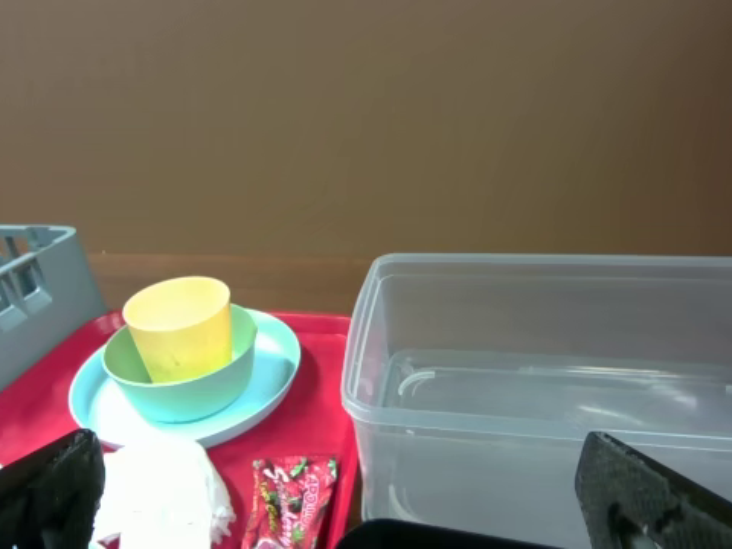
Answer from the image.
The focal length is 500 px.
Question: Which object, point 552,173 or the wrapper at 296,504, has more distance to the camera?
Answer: Point 552,173 is the farther one.

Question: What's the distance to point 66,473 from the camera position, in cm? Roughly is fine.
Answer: That's 8 centimeters.

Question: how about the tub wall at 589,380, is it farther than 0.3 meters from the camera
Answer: Yes.

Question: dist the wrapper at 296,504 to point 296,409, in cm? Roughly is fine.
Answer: Around 9 centimeters, point to point.

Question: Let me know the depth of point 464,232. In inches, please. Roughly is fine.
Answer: Somewhere near 24 inches.

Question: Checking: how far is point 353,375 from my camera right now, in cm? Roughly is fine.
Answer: It's 25 centimeters away.

